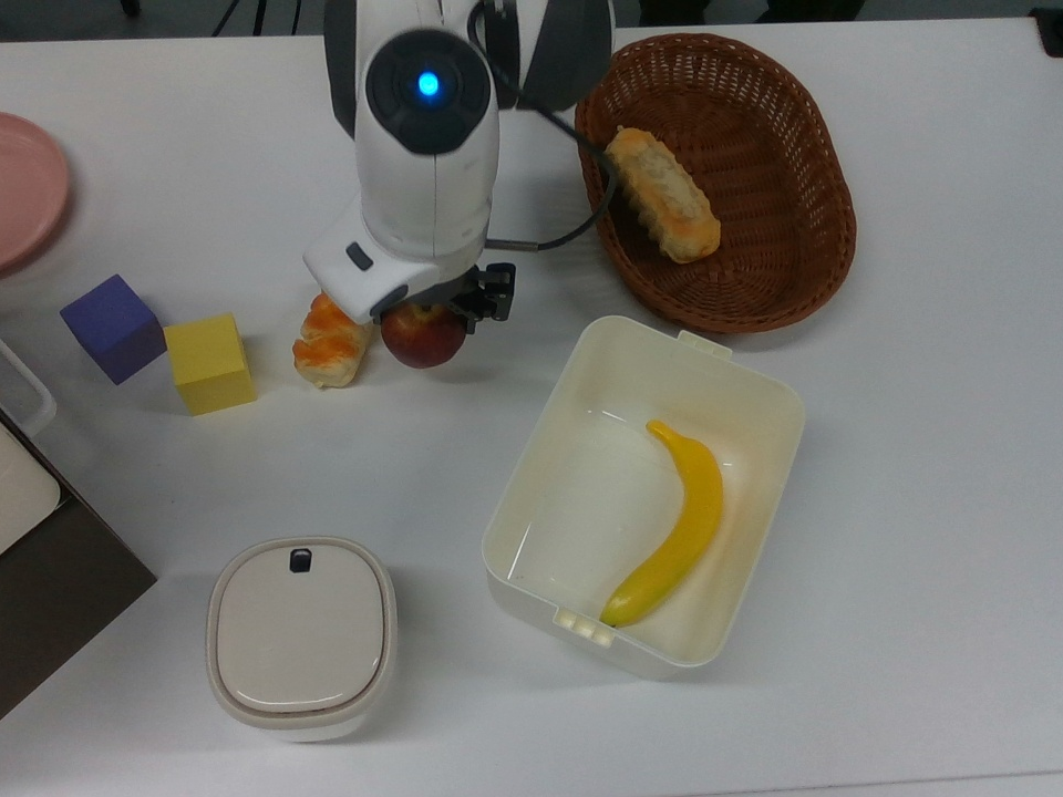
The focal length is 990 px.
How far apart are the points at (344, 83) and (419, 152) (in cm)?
8.9
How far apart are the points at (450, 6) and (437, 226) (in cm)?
12.9
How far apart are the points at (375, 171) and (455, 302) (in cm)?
23.4
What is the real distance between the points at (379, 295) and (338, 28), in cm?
16.6
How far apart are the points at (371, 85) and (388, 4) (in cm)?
6.9
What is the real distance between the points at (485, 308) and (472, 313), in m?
0.013
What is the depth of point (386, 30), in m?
0.549
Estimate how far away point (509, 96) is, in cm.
62.3
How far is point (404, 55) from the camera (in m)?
0.531
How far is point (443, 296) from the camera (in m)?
0.727
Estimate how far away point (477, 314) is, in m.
0.814
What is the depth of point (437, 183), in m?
0.552
